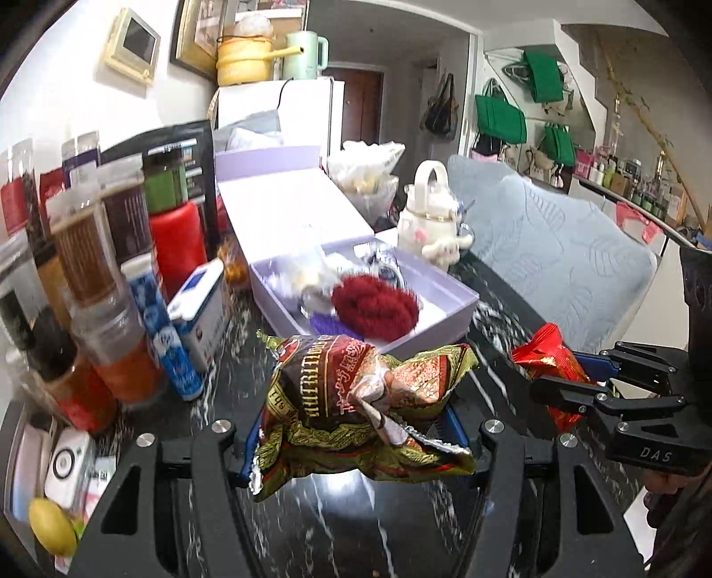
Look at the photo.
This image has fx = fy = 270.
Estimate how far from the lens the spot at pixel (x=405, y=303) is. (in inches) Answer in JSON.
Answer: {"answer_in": 12.1}
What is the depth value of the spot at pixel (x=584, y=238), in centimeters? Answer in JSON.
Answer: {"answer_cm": 41.4}
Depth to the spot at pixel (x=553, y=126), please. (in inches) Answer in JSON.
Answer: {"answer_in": 61.4}
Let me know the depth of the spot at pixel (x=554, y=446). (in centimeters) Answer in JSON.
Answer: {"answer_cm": 6.0}
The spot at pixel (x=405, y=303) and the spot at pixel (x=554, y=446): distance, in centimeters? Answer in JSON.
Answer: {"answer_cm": 25.1}
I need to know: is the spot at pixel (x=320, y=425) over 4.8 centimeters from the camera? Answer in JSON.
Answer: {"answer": true}
